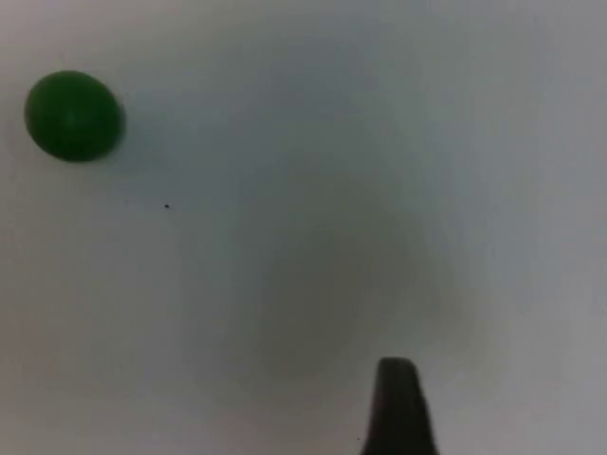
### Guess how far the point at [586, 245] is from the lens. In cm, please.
28.6

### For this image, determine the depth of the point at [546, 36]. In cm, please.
29.4

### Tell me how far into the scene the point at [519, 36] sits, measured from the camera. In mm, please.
296

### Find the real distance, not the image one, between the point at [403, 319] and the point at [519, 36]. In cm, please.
15.5

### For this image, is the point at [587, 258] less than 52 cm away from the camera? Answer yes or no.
Yes

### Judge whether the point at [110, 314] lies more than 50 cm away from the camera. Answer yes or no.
No

